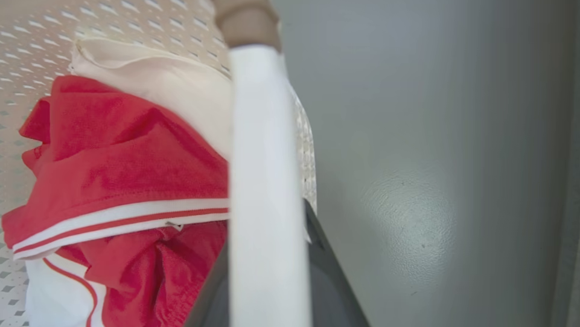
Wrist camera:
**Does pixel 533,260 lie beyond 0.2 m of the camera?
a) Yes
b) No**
a

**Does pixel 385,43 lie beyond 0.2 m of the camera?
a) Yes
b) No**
a

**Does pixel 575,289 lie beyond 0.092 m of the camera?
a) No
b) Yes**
b

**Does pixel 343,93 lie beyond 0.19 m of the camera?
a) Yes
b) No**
a

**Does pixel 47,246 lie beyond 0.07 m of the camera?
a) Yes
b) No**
a

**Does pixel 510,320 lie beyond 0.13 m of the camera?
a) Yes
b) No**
a

